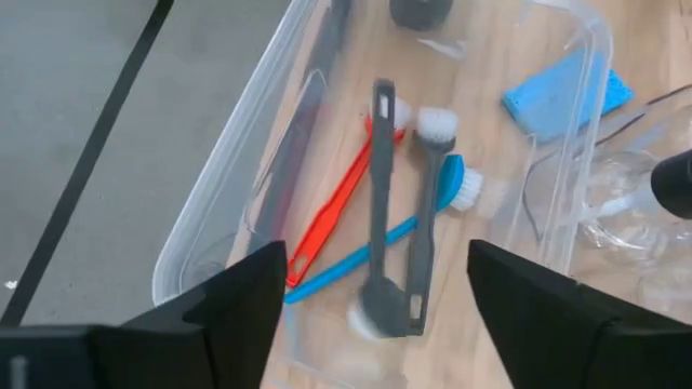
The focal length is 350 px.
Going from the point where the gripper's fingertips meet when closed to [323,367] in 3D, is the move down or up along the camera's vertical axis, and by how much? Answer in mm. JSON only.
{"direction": "down", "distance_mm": 123}

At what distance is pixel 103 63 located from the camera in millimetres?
1463

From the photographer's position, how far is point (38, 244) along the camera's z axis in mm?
1241

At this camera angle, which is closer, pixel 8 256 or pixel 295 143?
pixel 295 143

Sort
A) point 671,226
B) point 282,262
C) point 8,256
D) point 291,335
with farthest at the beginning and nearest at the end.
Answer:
1. point 8,256
2. point 291,335
3. point 671,226
4. point 282,262

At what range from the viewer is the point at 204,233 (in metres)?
0.192

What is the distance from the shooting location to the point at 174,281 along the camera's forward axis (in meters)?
0.174

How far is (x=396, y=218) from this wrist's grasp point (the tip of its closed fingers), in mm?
211

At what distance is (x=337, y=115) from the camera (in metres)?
0.358

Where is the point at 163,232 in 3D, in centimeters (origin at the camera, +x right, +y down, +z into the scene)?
(-64.9, 12.1, 122.2)

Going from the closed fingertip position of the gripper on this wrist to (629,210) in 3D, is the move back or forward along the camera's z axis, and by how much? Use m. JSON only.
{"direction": "forward", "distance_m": 0.065}

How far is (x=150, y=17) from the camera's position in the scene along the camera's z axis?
4.973 ft

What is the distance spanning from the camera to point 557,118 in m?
0.333

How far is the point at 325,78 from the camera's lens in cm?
36.8

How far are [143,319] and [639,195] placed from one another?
8.23 inches

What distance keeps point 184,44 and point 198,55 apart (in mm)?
91

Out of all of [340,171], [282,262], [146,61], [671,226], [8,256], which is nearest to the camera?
[282,262]

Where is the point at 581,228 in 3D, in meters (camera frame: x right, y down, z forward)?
(0.131, 0.017, 0.196)

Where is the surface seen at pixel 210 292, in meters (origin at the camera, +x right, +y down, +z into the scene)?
(-0.028, 0.019, 0.071)

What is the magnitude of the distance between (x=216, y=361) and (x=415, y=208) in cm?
27.0

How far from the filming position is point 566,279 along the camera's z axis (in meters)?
0.077

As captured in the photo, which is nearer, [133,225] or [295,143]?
[295,143]

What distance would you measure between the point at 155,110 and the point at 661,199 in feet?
5.111

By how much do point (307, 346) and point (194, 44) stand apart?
152.7 cm

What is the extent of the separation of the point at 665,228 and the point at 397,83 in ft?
0.854

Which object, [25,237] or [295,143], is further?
[25,237]

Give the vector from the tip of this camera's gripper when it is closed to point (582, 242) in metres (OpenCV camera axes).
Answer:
(0.123, 0.006, 0.089)
